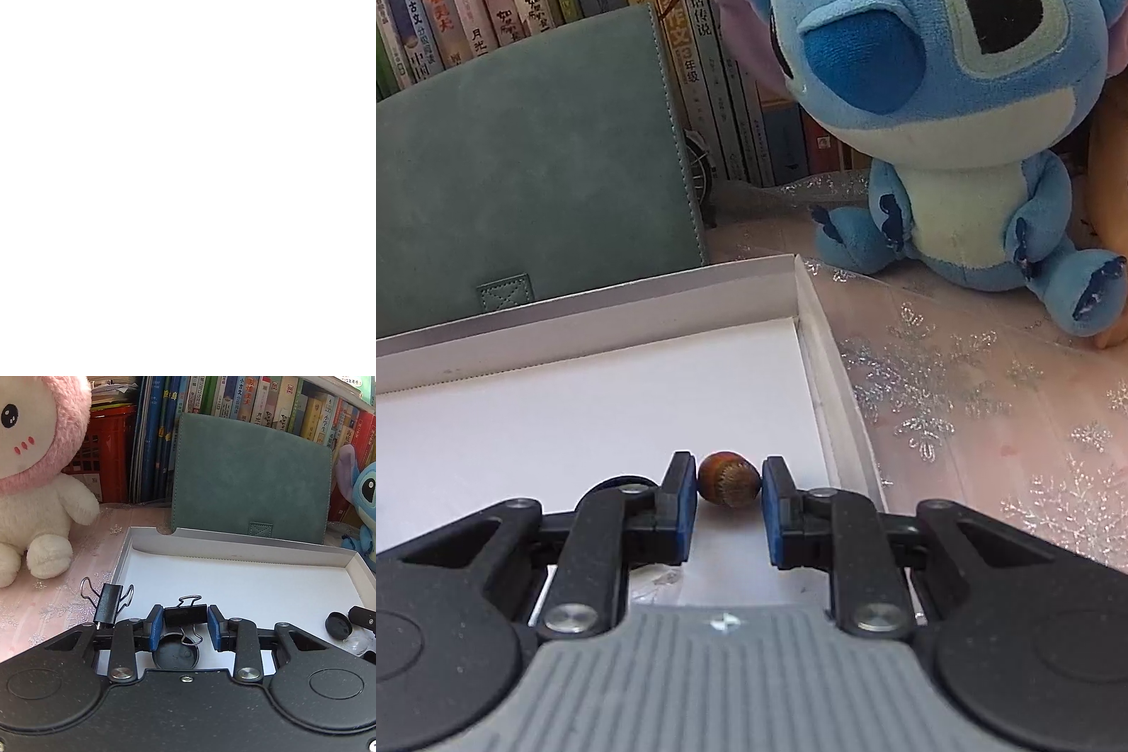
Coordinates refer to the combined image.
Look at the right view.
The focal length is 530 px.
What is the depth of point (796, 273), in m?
0.217
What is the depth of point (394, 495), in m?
0.195
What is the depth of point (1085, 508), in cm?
14.3
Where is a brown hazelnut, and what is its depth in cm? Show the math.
Location: (730, 480)
Edges: (723, 506), (734, 452)
Size in pixels = √((734 − 723)² + (506 − 452)²) = 55 px
True size ≈ 1.7 cm
Depth = focal length × true size / size in pixels = 530 × 1.7 / 55 = 16.4 cm
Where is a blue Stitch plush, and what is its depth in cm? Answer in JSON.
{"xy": [945, 99], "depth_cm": 15.1}
